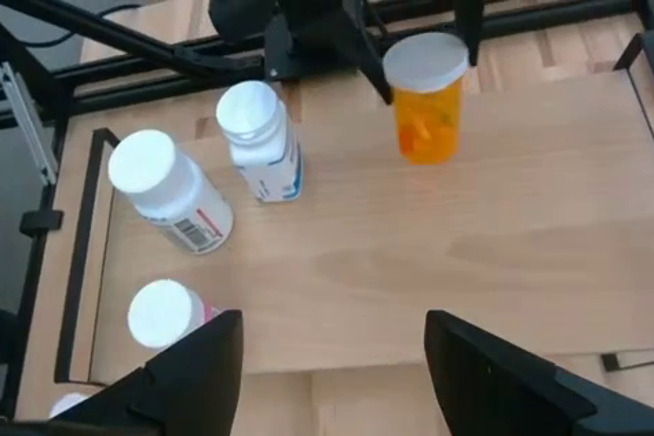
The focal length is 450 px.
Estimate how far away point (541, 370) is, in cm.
7.3
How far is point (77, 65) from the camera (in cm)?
63.4
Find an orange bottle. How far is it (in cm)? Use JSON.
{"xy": [427, 95], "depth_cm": 24.2}
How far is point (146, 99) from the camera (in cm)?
60.6
